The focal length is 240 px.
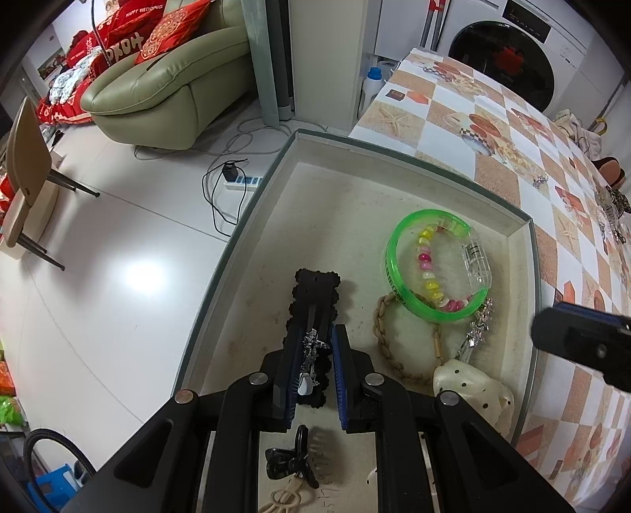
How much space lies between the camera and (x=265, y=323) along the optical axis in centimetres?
14.6

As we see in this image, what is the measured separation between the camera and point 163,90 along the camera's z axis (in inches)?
18.15

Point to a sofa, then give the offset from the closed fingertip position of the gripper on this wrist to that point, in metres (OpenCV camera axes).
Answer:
(166, 103), offset (-0.490, -0.573, 0.402)

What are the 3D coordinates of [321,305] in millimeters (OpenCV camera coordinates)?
(2, 21, 142)

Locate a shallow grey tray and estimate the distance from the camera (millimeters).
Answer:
[251,206], 139 millimeters

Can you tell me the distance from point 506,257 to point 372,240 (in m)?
0.128

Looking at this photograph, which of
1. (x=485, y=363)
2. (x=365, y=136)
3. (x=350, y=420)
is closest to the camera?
(x=350, y=420)

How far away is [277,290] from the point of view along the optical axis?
15.3cm

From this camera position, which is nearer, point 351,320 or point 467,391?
point 467,391

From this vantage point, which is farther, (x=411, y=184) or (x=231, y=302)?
(x=411, y=184)

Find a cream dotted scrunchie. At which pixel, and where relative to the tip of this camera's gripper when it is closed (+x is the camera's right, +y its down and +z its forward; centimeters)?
[469, 378], offset (7.9, 2.2, -3.1)

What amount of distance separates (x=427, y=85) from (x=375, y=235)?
28.3cm

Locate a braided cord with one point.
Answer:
[383, 343]

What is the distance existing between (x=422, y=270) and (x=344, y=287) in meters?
0.055

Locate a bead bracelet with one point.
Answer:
(424,262)

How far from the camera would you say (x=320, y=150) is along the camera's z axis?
172mm

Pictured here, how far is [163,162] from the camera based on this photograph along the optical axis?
2.984 feet

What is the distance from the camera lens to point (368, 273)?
15.7 centimetres

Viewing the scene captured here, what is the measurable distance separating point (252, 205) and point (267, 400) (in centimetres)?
10.9

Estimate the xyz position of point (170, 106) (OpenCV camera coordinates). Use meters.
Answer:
(-0.476, -0.527, 0.546)

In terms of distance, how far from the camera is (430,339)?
141 millimetres

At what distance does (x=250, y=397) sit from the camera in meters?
0.069

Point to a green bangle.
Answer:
(398, 285)
